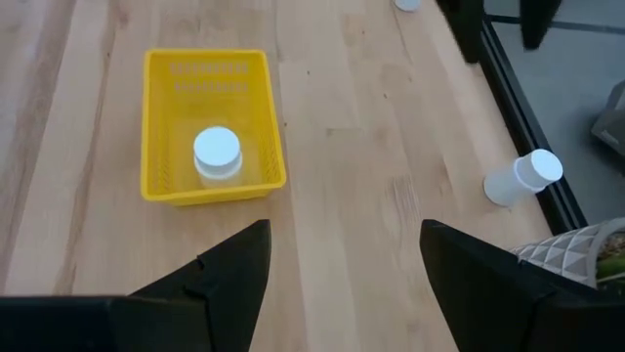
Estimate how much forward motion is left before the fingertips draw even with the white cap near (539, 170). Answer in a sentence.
Along the gripper's pointing direction, the white cap near (539, 170) lies ahead of the fingertips by 19.9 cm.
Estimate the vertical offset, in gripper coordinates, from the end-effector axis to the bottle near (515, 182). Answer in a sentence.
In gripper coordinates, the vertical correction needed to align with the bottle near (515, 182) is 6.6 cm down.
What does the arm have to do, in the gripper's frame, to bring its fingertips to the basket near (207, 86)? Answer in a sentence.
In the tool frame, the basket near (207, 86) is offset from the fingertips by 12.2 cm to the left, 2.9 cm up and 24.7 cm forward.
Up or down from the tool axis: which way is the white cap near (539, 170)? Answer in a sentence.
In the gripper's own frame, pointing straight at the white cap near (539, 170) requires the gripper to move down.
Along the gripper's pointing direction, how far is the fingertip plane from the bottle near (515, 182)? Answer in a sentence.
The approach-axis offset between the TCP and the bottle near (515, 182) is 21.4 cm.
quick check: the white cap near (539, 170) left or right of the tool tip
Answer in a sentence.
Measured against the claw, the white cap near (539, 170) lies right.
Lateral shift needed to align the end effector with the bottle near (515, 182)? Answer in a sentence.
The sideways correction needed to align the end effector with the bottle near (515, 182) is 20.2 cm to the right.
